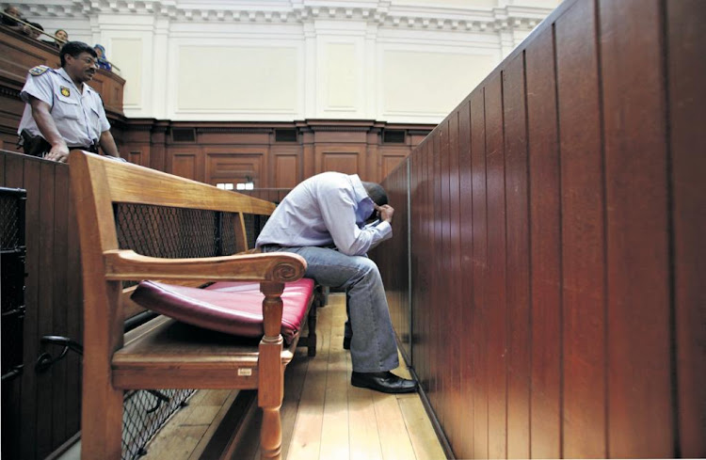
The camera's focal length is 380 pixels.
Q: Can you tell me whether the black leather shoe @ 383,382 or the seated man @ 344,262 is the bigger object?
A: The seated man
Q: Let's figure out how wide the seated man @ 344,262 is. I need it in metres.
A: ~0.41 m
